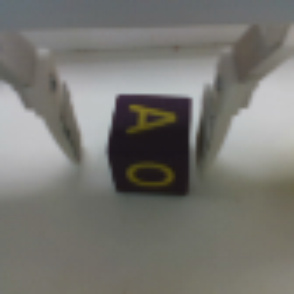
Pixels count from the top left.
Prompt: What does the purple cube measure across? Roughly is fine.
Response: 3 cm

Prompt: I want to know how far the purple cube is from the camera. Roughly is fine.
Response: 15 cm

